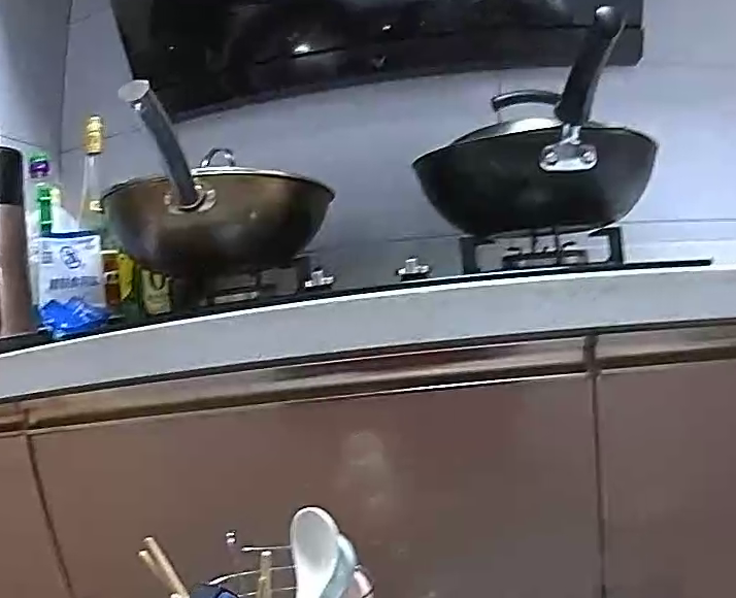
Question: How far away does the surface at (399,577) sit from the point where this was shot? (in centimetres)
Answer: 53.3 centimetres

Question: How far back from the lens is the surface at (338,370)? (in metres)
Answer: 0.530 metres

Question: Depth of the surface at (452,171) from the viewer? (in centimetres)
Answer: 74.9 centimetres

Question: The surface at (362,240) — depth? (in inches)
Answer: 43.6 inches

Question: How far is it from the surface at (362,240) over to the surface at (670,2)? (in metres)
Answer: 0.725 metres

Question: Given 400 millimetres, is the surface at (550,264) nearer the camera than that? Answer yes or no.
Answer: no

